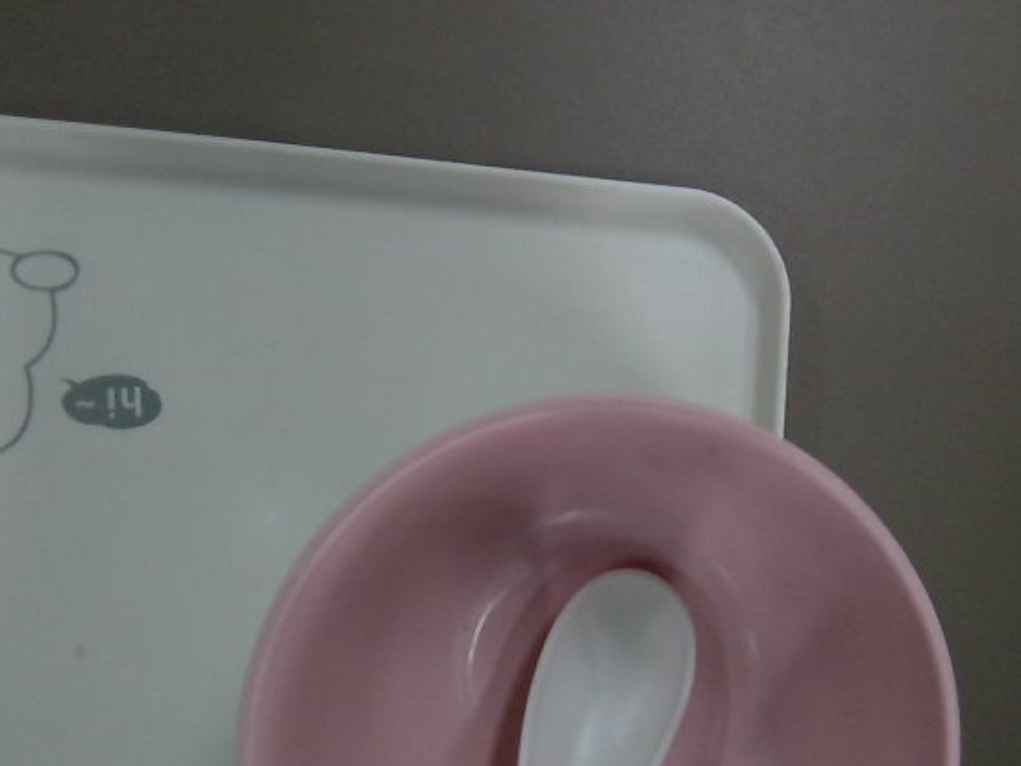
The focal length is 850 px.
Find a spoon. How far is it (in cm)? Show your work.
Pixel: (609, 689)
Edge pixels: (526, 714), (662, 756)
Apparent size = √((662 − 526)² + (756 − 714)²) = 142 px
True size ≈ 3.6 cm
Depth = focal length × true size / apparent size = 850 × 3.6 / 142 = 21.5 cm
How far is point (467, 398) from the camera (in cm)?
26.5
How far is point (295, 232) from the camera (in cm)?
26.4
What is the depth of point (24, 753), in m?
0.244
